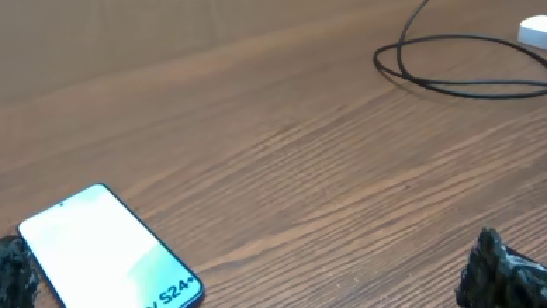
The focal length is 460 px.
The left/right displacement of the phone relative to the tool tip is 0.083 metres left.
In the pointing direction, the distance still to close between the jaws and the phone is 0.137 metres.
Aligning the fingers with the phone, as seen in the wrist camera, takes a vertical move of 0.160 metres down.
